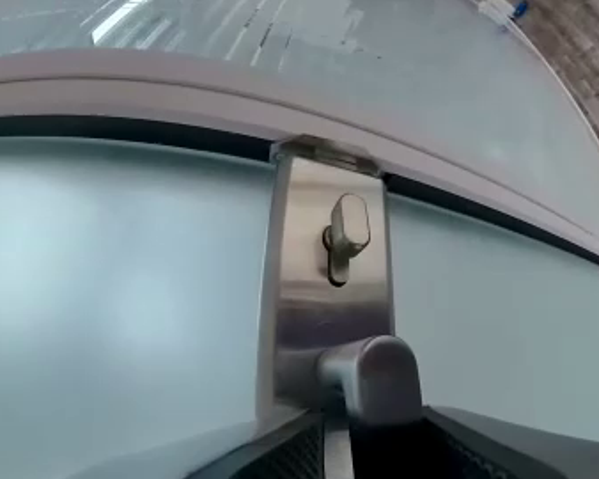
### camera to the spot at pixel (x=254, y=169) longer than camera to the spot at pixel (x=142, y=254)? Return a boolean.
True

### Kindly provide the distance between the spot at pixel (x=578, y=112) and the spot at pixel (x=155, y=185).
They're about 132.1 cm apart.

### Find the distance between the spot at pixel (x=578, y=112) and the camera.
It's about 65.0 cm away.

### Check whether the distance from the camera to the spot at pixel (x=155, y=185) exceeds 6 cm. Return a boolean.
True

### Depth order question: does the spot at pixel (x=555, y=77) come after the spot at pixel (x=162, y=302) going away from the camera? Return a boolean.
True

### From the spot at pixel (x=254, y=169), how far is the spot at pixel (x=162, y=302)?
Just about 9.3 cm.

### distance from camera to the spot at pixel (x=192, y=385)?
Its depth is about 11.1 cm.

